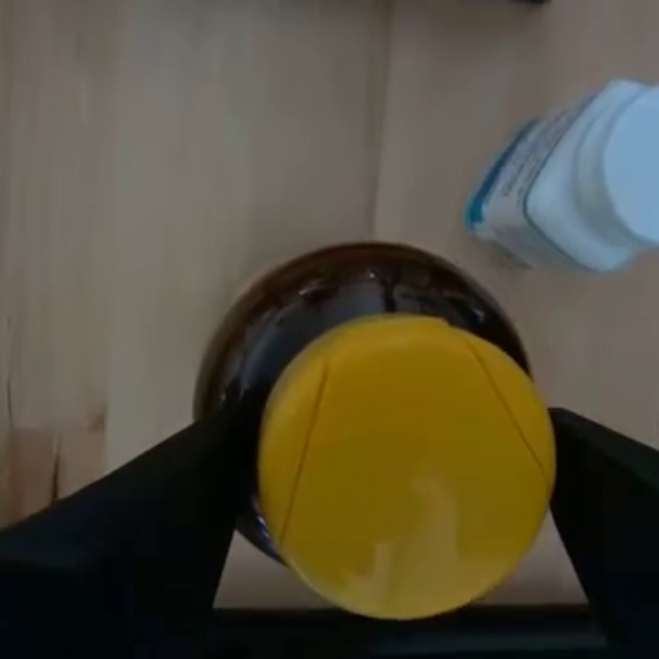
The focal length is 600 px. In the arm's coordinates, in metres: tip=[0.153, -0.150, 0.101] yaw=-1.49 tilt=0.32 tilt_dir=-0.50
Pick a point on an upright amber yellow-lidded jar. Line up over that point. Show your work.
Upright amber yellow-lidded jar: at (405, 456)
Spot straight below the gripper: (397, 438)
Offset right in the image ≈ -0.005 m
Offset up in the image ≈ 0.002 m
Image right, in the arm's axes = (cos(yaw), sin(yaw)) = (cos(-1.49), sin(-1.49)) = (0.081, -0.997)
Image up, in the arm's axes = (-sin(yaw), cos(yaw)) = (0.997, 0.081)
Move = offset right × image right + offset up × image up = -0.005 × (0.081, -0.997) + 0.002 × (0.997, 0.081) = (0.002, 0.005) m
Goal = tip + move = (0.153, -0.150) + (0.002, 0.005) = (0.155, -0.145) m
Length of the move = √(0.002² + 0.005²) = 0.005 m
Lined up already (within 0.02 m)? 0.005 < 0.02, so yes
